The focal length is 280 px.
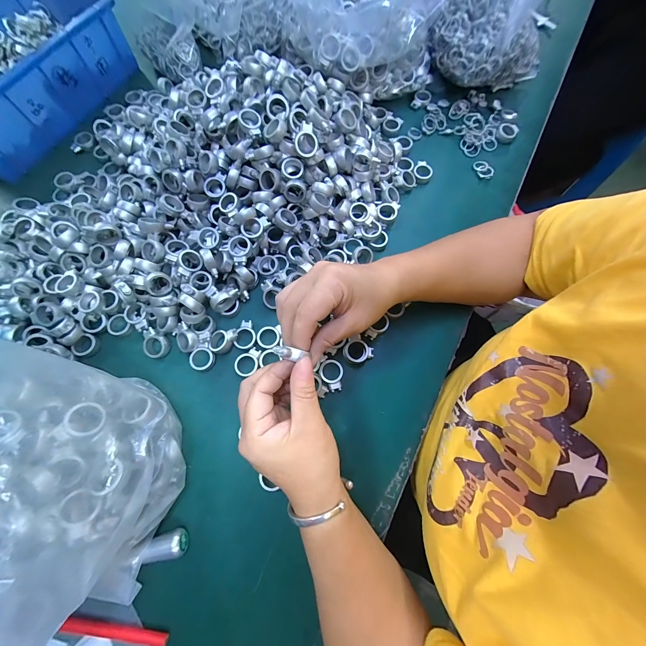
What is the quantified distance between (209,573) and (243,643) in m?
0.064

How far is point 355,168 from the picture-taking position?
0.348 metres

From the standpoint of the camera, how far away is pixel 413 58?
1.236 feet

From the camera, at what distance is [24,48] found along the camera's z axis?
39.1 centimetres

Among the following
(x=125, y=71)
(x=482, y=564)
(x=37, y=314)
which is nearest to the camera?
(x=482, y=564)

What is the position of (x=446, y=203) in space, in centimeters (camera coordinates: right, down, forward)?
(16.4, -15.9, 37.2)

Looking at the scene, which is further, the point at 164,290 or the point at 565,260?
the point at 164,290

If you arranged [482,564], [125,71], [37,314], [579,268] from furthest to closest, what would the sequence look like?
1. [125,71]
2. [37,314]
3. [579,268]
4. [482,564]

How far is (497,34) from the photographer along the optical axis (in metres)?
0.346

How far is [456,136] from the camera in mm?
399

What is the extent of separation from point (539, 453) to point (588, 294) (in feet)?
0.389

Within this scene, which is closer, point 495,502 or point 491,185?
point 495,502

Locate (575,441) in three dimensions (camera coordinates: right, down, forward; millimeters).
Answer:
(160, 75, 177)

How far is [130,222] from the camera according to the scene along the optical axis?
1.052ft

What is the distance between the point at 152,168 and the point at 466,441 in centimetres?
44.8

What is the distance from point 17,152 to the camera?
369 millimetres

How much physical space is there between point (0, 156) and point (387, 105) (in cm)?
51.7

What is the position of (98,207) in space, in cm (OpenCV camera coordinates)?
(-26.9, -13.8, 33.5)

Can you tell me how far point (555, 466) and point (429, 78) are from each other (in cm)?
49.6

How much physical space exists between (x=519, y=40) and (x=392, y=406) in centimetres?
47.8

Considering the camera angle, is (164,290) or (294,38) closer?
(164,290)

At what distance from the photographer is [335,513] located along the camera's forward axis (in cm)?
20.7

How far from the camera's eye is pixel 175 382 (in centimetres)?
30.8
